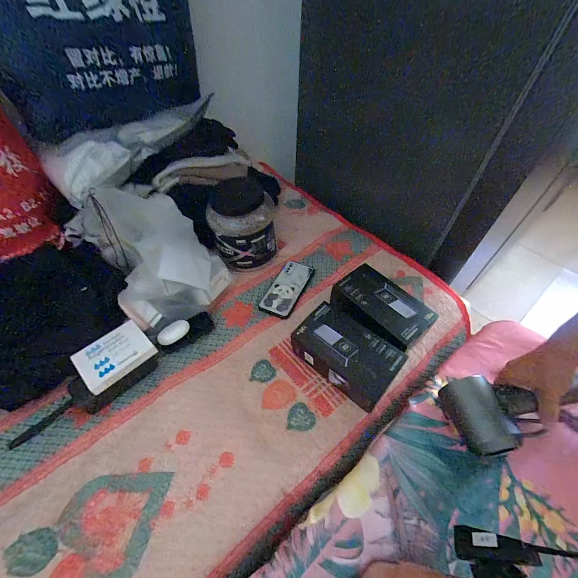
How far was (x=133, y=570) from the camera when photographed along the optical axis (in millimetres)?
348

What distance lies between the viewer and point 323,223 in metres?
0.828

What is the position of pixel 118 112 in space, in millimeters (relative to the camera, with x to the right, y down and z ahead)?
(-346, -357, 556)

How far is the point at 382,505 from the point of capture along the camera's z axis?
1.232ft

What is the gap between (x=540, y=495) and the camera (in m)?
0.386

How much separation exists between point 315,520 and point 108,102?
80.6cm

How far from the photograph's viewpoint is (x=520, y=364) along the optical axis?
0.432 meters

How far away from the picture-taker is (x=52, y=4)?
0.449 metres

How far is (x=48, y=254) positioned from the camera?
59.3 cm

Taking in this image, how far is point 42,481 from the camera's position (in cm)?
41.4

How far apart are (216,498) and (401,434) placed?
29.3 centimetres

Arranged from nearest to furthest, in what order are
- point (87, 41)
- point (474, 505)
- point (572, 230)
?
point (474, 505) < point (87, 41) < point (572, 230)

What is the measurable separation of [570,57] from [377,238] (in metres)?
0.445

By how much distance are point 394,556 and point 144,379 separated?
47.6 cm

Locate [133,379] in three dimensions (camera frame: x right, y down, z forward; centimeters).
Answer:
(-29.7, 17.3, 52.4)

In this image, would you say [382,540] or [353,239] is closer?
[382,540]

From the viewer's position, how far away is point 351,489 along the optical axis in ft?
1.286

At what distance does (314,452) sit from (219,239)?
470 mm

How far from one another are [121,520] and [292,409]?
10.99 inches

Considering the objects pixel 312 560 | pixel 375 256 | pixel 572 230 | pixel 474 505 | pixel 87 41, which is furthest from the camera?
pixel 572 230

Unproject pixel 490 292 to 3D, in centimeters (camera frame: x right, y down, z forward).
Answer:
(111.2, 1.9, 151.4)
